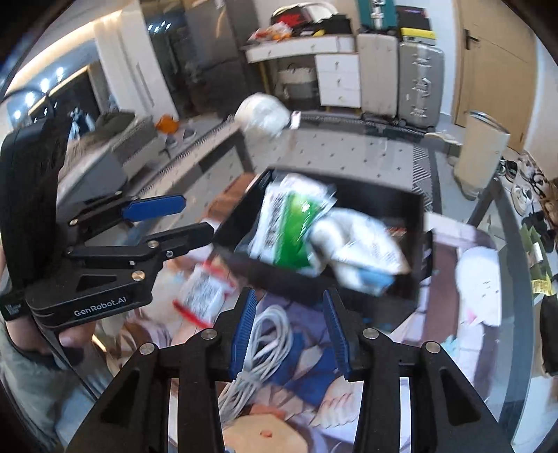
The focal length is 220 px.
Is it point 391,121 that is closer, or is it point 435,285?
point 435,285

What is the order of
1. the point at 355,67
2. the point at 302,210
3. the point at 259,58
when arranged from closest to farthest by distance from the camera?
the point at 302,210 < the point at 355,67 < the point at 259,58

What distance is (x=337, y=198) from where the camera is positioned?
0.747ft

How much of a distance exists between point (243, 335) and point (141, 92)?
369.0 centimetres

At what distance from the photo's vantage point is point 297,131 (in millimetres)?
464

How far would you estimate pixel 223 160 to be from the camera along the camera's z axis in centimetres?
48.1

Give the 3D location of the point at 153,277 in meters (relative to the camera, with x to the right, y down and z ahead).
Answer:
(-0.077, 0.021, 0.103)

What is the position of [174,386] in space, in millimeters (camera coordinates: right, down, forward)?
(-123, 155, 164)

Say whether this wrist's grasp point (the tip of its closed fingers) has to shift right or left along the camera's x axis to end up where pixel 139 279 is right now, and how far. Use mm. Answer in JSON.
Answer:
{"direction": "left", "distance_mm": 78}

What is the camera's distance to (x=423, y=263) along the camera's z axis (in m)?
0.130

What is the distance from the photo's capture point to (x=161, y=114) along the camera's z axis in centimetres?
228.8

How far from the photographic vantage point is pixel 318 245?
189 mm

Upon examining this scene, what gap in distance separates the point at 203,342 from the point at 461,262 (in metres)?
0.271

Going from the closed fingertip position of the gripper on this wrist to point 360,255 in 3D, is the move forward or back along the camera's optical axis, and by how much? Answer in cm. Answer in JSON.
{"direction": "forward", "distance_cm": 3.2}

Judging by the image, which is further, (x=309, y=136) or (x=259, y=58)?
(x=259, y=58)

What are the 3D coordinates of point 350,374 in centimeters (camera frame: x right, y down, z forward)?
(2.1, 4.7, 6.3)

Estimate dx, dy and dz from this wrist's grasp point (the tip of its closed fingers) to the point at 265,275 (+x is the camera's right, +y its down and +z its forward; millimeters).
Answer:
(-22, -8, 48)

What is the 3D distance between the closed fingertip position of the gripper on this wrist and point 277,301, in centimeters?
8.9

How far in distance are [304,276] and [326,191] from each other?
105 millimetres

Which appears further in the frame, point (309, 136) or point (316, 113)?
point (316, 113)

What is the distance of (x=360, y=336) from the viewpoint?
0.244 feet

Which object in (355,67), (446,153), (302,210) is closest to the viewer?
(302,210)

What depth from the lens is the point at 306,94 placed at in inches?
61.45

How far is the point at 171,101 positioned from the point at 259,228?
3.059 metres

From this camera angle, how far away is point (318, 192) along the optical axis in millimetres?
209

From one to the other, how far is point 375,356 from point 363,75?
1767 mm

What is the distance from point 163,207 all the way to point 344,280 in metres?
0.166
